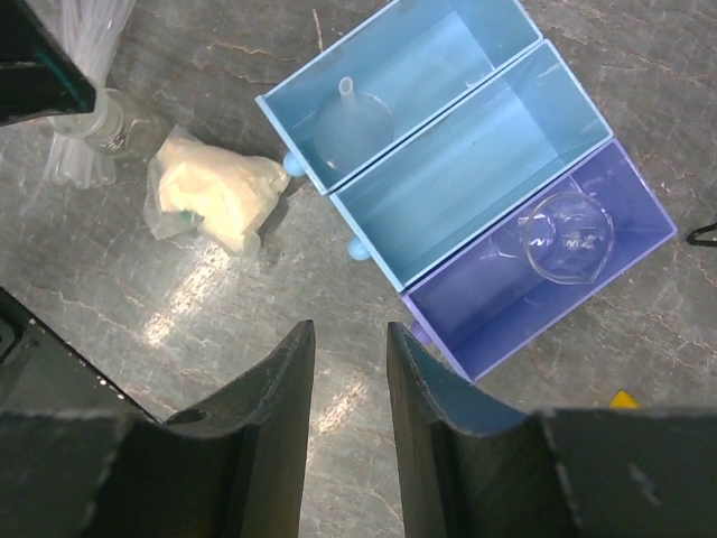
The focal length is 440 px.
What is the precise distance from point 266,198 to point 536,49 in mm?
202

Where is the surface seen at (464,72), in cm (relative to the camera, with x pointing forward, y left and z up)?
(33.7, -8.4, 15.3)

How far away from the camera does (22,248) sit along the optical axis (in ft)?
1.16

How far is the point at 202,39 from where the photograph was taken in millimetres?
342

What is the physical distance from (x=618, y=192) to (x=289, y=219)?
0.24 meters

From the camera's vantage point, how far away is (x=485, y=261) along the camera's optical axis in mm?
347

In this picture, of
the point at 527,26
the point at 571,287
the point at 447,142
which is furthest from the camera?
the point at 447,142

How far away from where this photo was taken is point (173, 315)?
354 millimetres

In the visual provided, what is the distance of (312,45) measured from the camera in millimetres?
341

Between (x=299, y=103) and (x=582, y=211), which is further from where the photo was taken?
(x=299, y=103)

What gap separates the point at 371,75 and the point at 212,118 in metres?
0.13

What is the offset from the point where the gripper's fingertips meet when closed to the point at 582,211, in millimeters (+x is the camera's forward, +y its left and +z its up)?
(126, -145, 58)

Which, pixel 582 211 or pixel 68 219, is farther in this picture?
pixel 68 219

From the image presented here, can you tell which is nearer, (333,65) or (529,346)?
(333,65)

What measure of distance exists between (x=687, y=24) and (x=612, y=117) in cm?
9.0

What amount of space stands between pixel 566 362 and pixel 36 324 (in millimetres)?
433

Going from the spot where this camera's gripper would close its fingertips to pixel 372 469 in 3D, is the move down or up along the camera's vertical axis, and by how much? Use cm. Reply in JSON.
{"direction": "down", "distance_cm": 14.3}

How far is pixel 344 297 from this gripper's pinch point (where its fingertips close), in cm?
20.3

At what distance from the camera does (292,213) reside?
1.144 feet

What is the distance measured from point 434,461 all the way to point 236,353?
1.024 feet

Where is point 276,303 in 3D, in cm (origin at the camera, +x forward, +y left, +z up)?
(35.3, 6.4, -2.7)

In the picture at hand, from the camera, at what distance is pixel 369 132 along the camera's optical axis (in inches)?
13.39

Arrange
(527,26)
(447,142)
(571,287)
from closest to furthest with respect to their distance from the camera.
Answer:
(527,26) < (571,287) < (447,142)

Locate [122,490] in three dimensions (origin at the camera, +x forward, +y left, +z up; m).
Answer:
(0.034, 0.018, -0.017)

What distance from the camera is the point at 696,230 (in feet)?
1.11

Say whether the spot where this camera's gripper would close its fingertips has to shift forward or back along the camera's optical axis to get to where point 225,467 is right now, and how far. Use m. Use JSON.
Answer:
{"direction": "back", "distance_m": 0.100}

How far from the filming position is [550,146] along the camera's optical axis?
1.115ft
